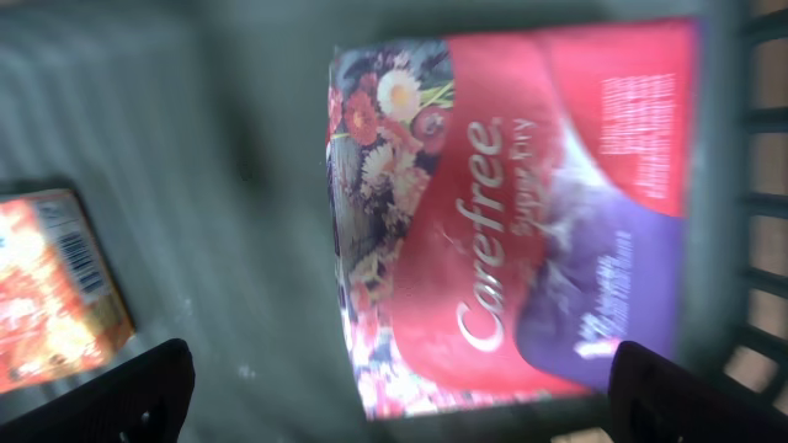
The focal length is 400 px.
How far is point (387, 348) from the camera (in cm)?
13.2
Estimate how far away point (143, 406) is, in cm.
7.4
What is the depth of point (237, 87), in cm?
16.8
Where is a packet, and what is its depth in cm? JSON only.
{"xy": [507, 149], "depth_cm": 11.8}
